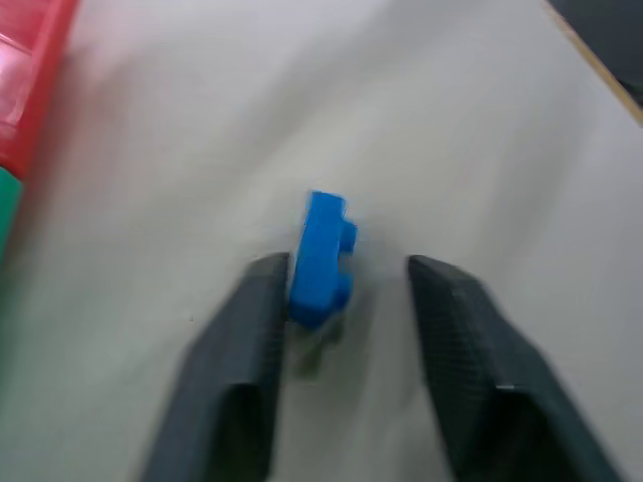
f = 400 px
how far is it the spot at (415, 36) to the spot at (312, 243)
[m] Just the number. 0.118
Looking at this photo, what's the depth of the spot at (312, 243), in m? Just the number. 0.106
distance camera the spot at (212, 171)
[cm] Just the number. 14.1
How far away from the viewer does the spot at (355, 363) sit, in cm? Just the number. 9.7
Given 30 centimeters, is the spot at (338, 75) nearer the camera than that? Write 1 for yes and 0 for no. 1
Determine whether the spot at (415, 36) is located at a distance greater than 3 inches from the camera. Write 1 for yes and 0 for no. 1
